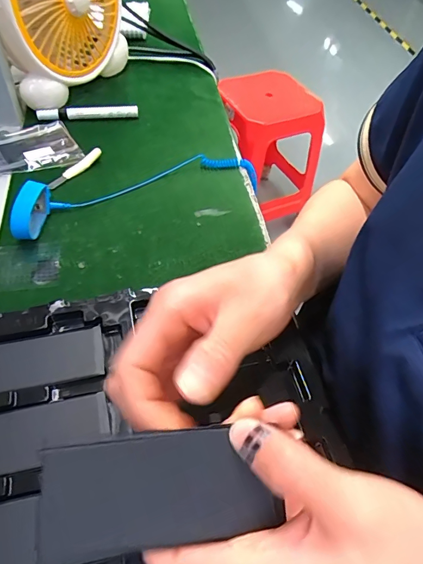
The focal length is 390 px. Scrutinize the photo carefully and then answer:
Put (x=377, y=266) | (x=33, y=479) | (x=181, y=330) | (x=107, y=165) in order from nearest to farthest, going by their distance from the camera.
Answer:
(x=181, y=330)
(x=377, y=266)
(x=33, y=479)
(x=107, y=165)

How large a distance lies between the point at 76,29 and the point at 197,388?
60.2 centimetres

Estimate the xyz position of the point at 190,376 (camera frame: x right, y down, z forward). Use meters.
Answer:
(-0.010, 0.042, 0.174)

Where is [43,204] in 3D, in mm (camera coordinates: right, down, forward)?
(-186, -86, 424)

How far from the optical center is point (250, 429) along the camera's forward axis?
0.548 feet

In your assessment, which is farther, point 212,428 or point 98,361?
point 98,361

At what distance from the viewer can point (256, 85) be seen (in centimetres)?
124.4

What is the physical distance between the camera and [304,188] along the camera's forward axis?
1.389m

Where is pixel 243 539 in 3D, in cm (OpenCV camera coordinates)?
(1.3, 10.3, 15.8)

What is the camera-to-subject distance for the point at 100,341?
12.49 inches

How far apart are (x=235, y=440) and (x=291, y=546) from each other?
42mm

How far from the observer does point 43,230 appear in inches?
16.85

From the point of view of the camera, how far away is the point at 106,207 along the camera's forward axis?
17.99 inches

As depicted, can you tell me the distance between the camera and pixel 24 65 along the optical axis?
1.753 ft

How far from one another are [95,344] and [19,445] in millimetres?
88

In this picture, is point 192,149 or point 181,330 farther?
point 192,149

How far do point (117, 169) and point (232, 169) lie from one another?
150mm

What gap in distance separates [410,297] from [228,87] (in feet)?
3.754

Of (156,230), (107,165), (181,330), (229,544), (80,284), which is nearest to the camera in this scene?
(229,544)

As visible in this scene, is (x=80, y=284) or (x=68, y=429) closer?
(x=68, y=429)

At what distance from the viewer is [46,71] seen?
20.77 inches

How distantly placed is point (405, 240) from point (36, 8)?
523mm

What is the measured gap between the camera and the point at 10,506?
244 mm
